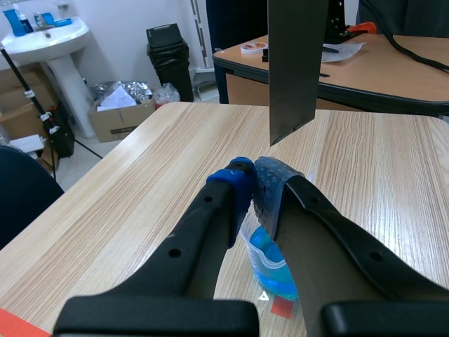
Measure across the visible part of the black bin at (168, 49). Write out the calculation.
Actual span ≈ 27.9 cm
Edge pixels: (153, 65), (188, 61)
Span in the image = sqrt((188 - 153)^2 + (65 - 61)^2) = 35 px
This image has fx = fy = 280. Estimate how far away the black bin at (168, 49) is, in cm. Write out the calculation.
Distance = focal length * actual span / span in the image = 280 * 27.9 / 35 = 223.2 cm
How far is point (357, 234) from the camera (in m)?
0.08
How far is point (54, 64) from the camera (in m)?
1.90
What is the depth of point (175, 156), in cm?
51.1
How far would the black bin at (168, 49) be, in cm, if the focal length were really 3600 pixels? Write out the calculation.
Distance = focal length * actual span / span in the image = 3600 * 27.9 / 35 = 2869.7 cm
